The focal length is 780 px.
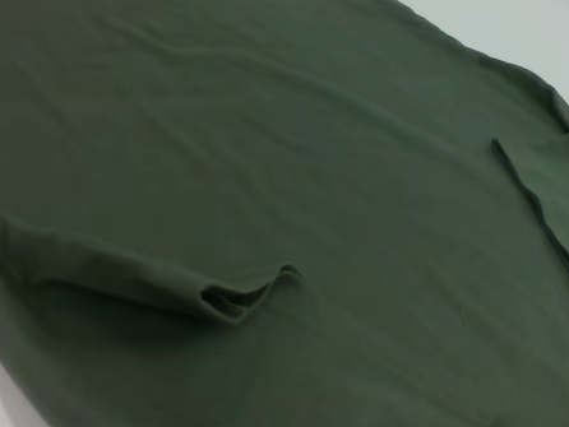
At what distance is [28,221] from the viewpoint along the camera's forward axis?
332mm

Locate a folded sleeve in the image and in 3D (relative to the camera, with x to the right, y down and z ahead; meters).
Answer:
(142, 281), at (-0.053, 0.025, 0.290)

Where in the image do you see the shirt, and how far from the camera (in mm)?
(269, 148), 442 mm

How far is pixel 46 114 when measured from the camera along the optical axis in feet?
1.342

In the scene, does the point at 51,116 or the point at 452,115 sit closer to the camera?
the point at 51,116

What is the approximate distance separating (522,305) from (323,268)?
10.1cm

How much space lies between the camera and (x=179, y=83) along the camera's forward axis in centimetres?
48.0

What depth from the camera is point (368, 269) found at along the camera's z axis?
1.207 ft

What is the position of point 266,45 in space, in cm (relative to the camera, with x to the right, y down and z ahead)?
(-1.3, -12.3, 56.8)

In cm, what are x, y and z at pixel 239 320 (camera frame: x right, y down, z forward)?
(-1.8, 4.3, 30.7)

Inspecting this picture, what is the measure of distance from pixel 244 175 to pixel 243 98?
92 mm

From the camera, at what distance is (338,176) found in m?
0.436

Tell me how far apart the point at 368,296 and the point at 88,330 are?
0.418ft

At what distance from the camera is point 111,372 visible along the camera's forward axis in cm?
27.3

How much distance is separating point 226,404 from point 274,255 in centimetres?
9.8

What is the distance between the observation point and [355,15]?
679mm

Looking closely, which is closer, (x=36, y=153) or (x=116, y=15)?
(x=36, y=153)

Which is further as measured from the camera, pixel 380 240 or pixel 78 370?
pixel 380 240

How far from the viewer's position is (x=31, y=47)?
46.5 cm
